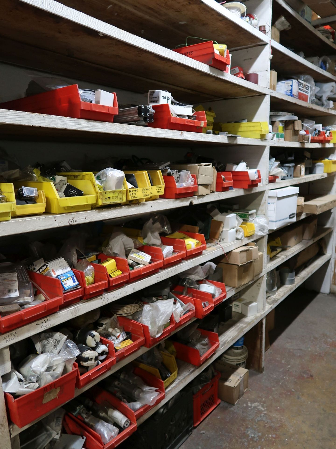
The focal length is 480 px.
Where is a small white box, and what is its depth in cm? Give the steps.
Position in the image: (281, 206)
Endpoints: (274, 228), (288, 186)
Size in the image = sqrt((288 - 274)^2 + (228 - 186)^2) = 44 px
Real size: about 27.8 cm
Depth = focal length * real size / size in the image = 480 * 27.8 / 44 = 303.3 cm
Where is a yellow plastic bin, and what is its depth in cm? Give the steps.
Position in the image: (65, 202)
Endpoints: (15, 187), (96, 200)
Size in the image = sqrt((96 - 15)^2 + (200 - 187)^2) = 82 px
Real size: about 29.6 cm
Depth = focal length * real size / size in the image = 480 * 29.6 / 82 = 173.3 cm
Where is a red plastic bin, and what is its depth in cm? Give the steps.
Position in the image: (40, 400)
Endpoints: (9, 416), (75, 382)
Size in the image = sqrt((75 - 9)^2 + (416 - 382)^2) = 74 px
Real size: about 25.6 cm
Depth = focal length * real size / size in the image = 480 * 25.6 / 74 = 166.1 cm
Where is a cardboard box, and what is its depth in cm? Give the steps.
Position in the image: (231, 381)
Endpoints: (228, 363), (235, 403)
Size in the image = sqrt((235 - 228)^2 + (403 - 363)^2) = 41 px
Real size: about 24.4 cm
Depth = focal length * real size / size in the image = 480 * 24.4 / 41 = 285.7 cm
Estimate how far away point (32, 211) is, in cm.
167.4
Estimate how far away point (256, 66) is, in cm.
284.1
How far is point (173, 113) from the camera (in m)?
2.107
